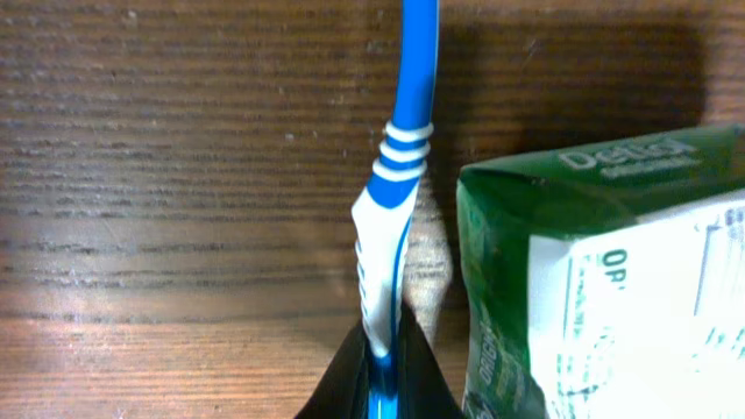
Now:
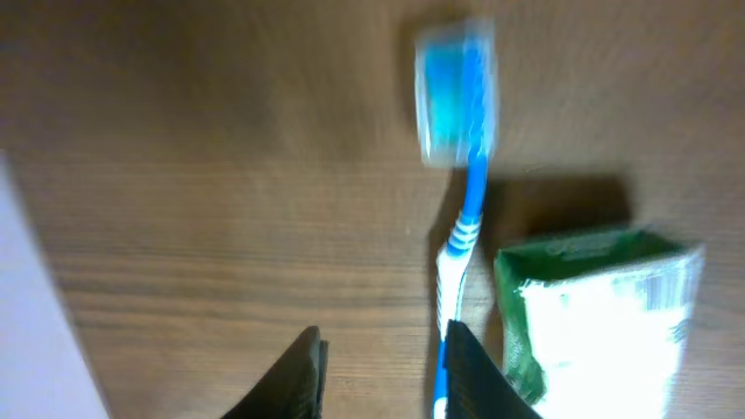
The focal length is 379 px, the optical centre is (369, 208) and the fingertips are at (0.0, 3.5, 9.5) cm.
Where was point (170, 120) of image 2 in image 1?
out of view
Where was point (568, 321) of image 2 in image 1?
[617, 309]
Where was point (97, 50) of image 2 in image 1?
out of view
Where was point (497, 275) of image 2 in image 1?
[462, 218]
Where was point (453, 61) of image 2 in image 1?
out of view
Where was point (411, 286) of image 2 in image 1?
[302, 246]
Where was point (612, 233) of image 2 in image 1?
[684, 131]
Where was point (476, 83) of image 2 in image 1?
out of view
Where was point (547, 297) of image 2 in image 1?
[578, 260]
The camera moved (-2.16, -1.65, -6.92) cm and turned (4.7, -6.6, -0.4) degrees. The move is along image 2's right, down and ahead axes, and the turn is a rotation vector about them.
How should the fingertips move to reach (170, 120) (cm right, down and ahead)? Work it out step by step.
Match in image 1: out of view, so can't triangulate
Depth ≈ 13.4 cm
Right of the camera = (x - centre x) · depth / focal length = (170 - 369) · 13.4 / 379 = -7.0 cm
Down from the camera = (y - centre y) · depth / focal length = (120 - 208) · 13.4 / 379 = -3.1 cm
From the fingertips = (right, down, depth) - fingertips = (-7.0, -3.1, 13.4) - (0.0, 3.5, 9.5) = (-7.0, -6.6, 3.9) cm
If I closed now, would that point be between the fingertips? no
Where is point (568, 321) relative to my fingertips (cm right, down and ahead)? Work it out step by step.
Match in image 1: (617, 309)
Lens distortion: small
Without the rotation = (617, 309) rotated by (-4.7, 6.6, 0.4) degrees = (692, 356)
Shift in x = 692 - 568 = 124 px
Pixels from centre = 692 - 369 = 323 px
Depth = (focal length · move right - pixels from centre · move ahead) / shift = (379 · (-2.16) - 323 · (-6.92)) / 124 = (-818.64 - (-2235.16)) / 124 = 1416.52 / 124 = 11.4 cm
Right of the camera = (x - centre x) · depth / focal length = (568 - 369) · 11.4 / 379 = 6.0 cm
Down from the camera = (y - centre y) · depth / focal length = (321 - 208) · 11.4 / 379 = 3.4 cm
From the fingertips = (right, down, depth) - fingertips = (6.0, 3.4, 11.4) - (0.0, 3.5, 9.5) = (6.0, -0.1, 1.9) cm
If I closed now, would that point be between the fingertips? no
